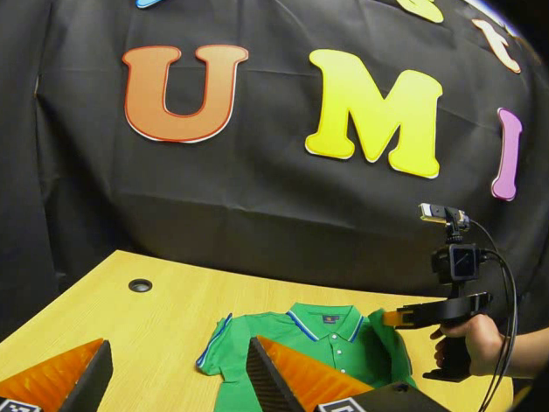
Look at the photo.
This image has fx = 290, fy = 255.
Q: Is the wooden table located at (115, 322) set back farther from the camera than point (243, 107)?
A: no
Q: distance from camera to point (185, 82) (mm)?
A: 559 millimetres
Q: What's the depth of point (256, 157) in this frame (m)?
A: 0.598 metres
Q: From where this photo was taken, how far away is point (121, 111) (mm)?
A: 561 millimetres
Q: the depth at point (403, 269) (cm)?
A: 66.9 centimetres
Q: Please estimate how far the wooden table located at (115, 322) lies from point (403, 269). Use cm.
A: 67.8 centimetres
